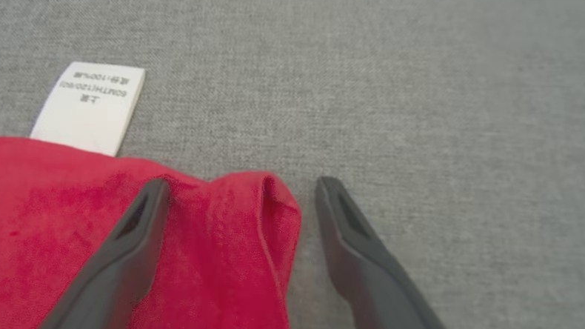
- Estimate, in the real 3D scene, the distance from the surface at (283,26) to the surface at (13,147).
a. 11.0 cm
b. 6.9 cm
- a
- I'm wondering how far the surface at (521,98) is from the surface at (539,89). (in cm)
- 0.8 cm
- What's the z-distance of the surface at (13,147) from the camera?
a. 33.4 cm
b. 19.7 cm
c. 56.8 cm
d. 11.6 cm
- d
- Quick sanity check: the surface at (283,26) more than 19 cm out from the camera?
a. Yes
b. No
- b
- I need the actual distance from the surface at (370,58) to the surface at (164,152), not the on-screen one.
a. 8.2 cm
b. 12.5 cm
- a
- The surface at (164,152) — depth?
a. 12.0 cm
b. 18.7 cm
- a
- How far away does the surface at (486,78) sit from the point where this was shot?
a. 13.9 cm
b. 25.2 cm
c. 45.7 cm
- a
- Tell me the distance from the viewpoint to the surface at (539,89).
a. 30.0 cm
b. 6.4 cm
c. 13.8 cm
- c
